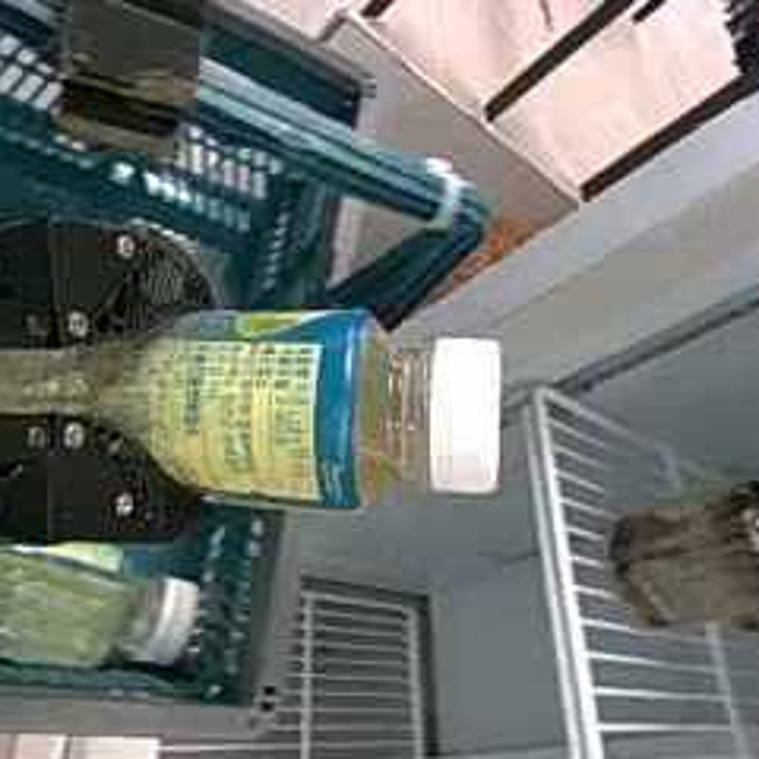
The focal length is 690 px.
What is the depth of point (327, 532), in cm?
67.1
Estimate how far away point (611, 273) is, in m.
0.35
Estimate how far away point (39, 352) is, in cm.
18.1
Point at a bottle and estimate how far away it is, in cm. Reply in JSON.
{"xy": [286, 415], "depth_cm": 17.1}
